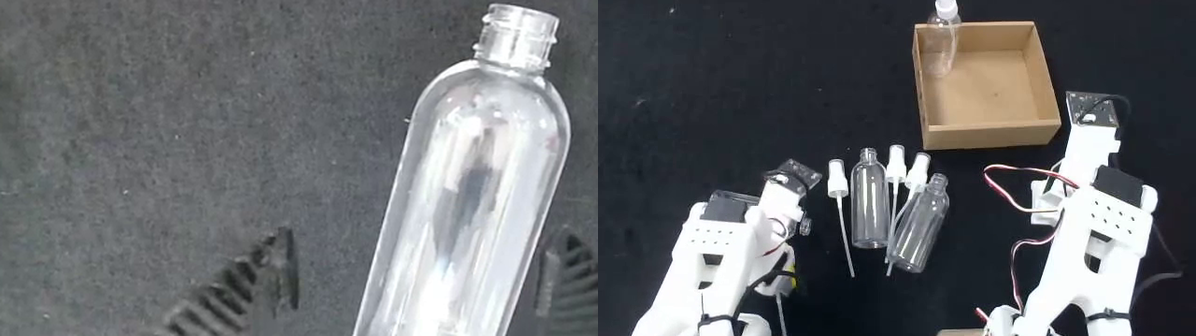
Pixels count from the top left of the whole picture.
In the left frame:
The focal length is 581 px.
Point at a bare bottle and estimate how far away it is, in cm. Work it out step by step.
Pixel: (468, 215)
Edge pixels: (391, 187), (539, 235)
Apparent span = √((539 - 391)² + (235 - 187)²) = 156 px
Physical span ≈ 4.0 cm
Depth = focal length · physical span / apparent span = 581 · 4.0 / 156 = 14.9 cm
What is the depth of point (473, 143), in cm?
14.4
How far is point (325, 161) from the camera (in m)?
0.17
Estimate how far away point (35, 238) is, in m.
0.18
